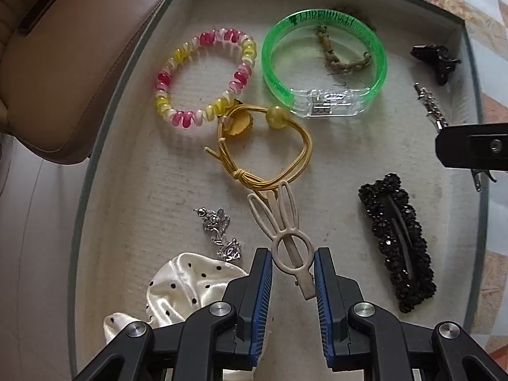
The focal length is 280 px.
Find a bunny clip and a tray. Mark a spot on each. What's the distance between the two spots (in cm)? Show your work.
Bunny clip: at (281, 213), depth: about 13.3 cm
Tray: at (151, 172), depth: about 14.6 cm
Difference across the image: about 7.9 cm
Depth difference = 14.6 - 13.3 = 1.3 cm
Total distance = sqrt(difference across the image^2 + depth difference^2) = sqrt(7.9^2 + 1.3^2) = 8.0 cm
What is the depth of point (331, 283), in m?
0.095
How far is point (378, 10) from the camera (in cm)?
17.5
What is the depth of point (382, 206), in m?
0.147
